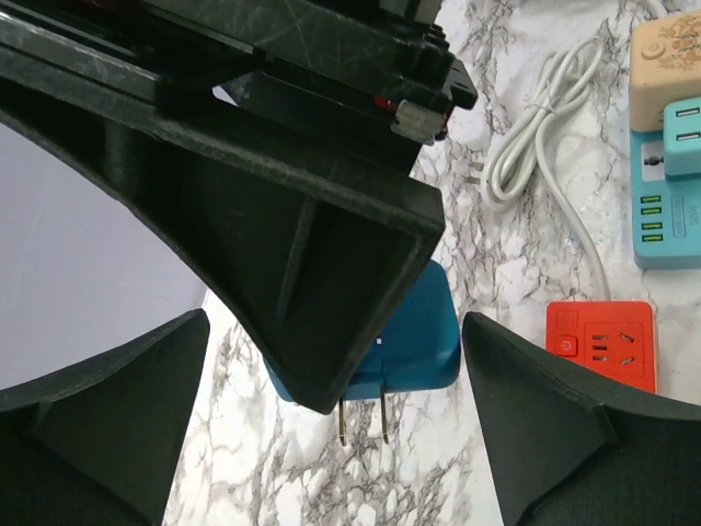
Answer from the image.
Q1. Is nudging the teal power strip at (665, 205) to the left in the camera frame the way to close the gap between it and the gripper?
A1. yes

Q2. If the teal power strip at (665, 205) were moved farther out on its current side of the gripper, which way would it go in the image, right or left?
A2. right

Q3. After mirroring the image top-to-bottom, is the teal plug at (682, 114) on the left or right side?
A3. right

Q4. If this photo were flipped vertically, would the orange power strip at (607, 336) appear on the left or right side of the gripper?
A4. right

Q5. If y coordinates were measured upward from the bottom edge of the photo, which of the teal plug at (682, 114) or the teal power strip at (665, 205) would have the smaller y?
A5. the teal power strip

Q6. Which vertical edge of the picture, right or left, is nearest to the orange power strip at (607, 336)?
A6. right

